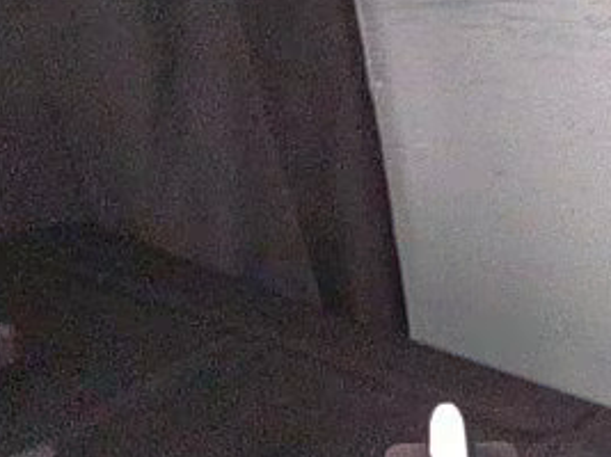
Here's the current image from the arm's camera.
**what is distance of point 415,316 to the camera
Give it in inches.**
41.9

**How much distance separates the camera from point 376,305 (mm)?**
1039

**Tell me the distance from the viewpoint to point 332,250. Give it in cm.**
100.6

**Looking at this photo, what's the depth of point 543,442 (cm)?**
48.9

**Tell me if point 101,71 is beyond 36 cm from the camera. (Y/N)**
Y

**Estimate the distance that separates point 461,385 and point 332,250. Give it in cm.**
46.7

